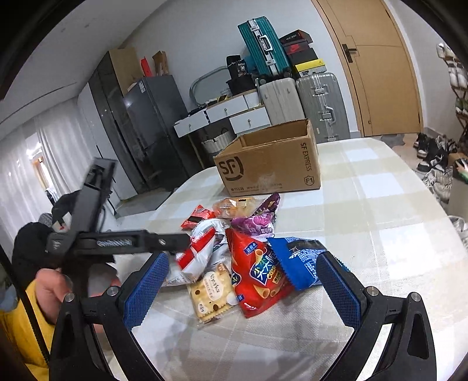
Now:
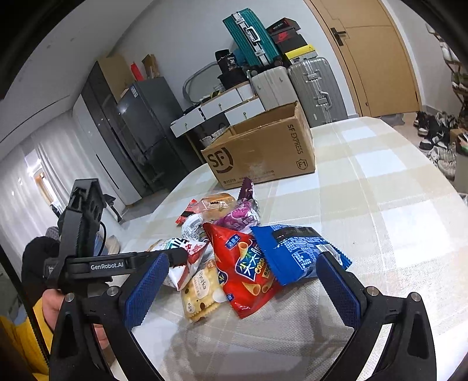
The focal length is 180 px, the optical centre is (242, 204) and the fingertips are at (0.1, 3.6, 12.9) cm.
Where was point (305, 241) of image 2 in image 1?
[315, 253]
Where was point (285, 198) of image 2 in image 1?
[291, 211]
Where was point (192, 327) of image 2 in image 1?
[202, 327]
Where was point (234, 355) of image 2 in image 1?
[243, 354]
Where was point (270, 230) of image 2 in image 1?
[285, 241]
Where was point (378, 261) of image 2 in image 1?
[375, 273]
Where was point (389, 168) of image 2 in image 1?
[389, 191]
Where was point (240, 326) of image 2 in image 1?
[249, 326]
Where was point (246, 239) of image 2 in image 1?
[261, 246]
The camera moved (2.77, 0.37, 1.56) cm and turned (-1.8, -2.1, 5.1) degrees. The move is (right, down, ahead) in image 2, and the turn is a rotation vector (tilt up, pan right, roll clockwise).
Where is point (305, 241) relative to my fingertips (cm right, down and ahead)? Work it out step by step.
In image 1: (315, 253)
Lens distortion: too large to triangulate
Depth by eye ≈ 14.3 cm
Right of the camera ≈ 5.4 cm
Down from the camera ≈ 3.2 cm
From the fingertips = (right, down, depth) - fingertips = (5.4, 3.2, 14.3) - (0.1, 3.6, 12.9) = (5.3, -0.4, 1.4) cm
Is that point where the fingertips would close? no
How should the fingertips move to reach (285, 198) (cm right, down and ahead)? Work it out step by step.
In image 1: (291, 211)
Lens distortion: too large to triangulate
Depth by eye ≈ 28.1 cm
Right of the camera ≈ 6.9 cm
Down from the camera ≈ -0.8 cm
From the fingertips = (right, down, depth) - fingertips = (6.9, -0.8, 28.1) - (0.1, 3.6, 12.9) = (6.8, -4.4, 15.2) cm
Is that point where the fingertips would close? no
